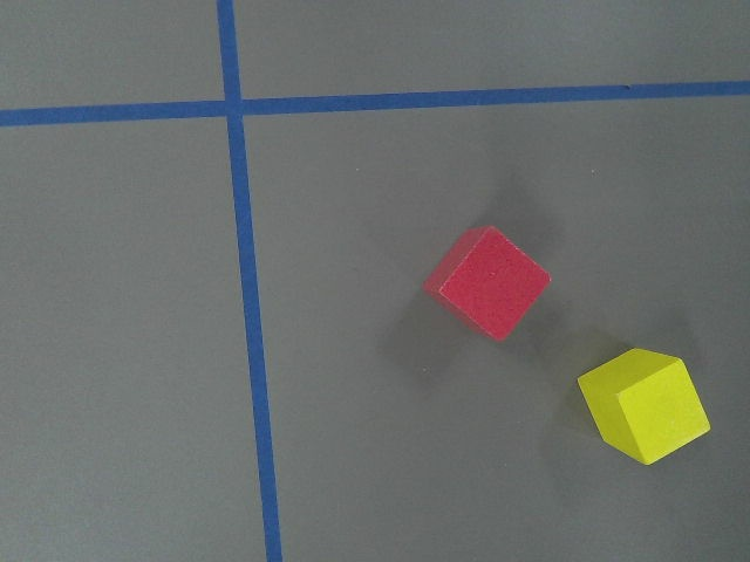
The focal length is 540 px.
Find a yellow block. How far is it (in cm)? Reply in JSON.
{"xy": [641, 397], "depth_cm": 33.4}
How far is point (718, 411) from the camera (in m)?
0.397
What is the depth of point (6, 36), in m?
0.323
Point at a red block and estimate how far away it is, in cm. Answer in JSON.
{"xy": [485, 280], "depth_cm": 31.8}
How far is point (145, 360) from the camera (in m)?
0.343
